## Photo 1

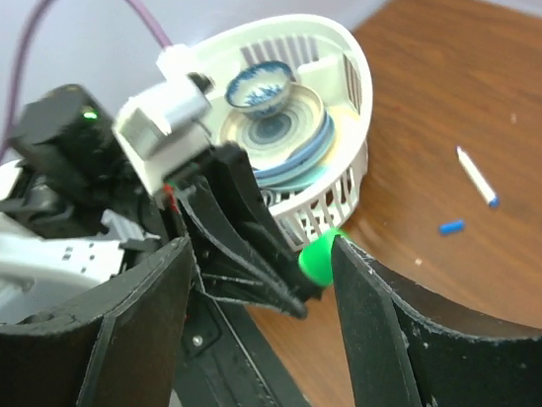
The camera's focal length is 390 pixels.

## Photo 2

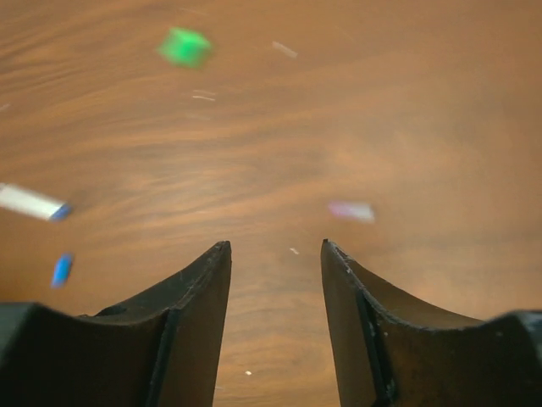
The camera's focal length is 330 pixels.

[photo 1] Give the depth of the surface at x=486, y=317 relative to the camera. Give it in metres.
Approx. 0.077 meters
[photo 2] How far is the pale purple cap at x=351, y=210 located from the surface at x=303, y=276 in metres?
Approx. 0.080 meters
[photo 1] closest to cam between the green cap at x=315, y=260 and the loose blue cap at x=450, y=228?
The green cap
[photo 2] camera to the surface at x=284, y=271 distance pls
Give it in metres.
Approx. 0.330 meters
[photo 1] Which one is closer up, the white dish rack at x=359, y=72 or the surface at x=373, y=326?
The surface at x=373, y=326
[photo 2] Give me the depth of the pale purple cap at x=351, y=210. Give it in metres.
Approx. 0.312 meters
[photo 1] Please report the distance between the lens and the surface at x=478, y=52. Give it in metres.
Approx. 0.676 meters
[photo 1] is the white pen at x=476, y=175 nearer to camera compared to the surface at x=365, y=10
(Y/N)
Y
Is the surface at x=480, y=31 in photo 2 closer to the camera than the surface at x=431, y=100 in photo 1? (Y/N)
Y
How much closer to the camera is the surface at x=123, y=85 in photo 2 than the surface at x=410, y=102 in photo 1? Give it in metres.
0.319 meters
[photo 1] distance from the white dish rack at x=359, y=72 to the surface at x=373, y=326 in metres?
Approx. 0.497 meters
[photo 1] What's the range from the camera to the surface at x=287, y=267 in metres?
Approx. 0.271 meters
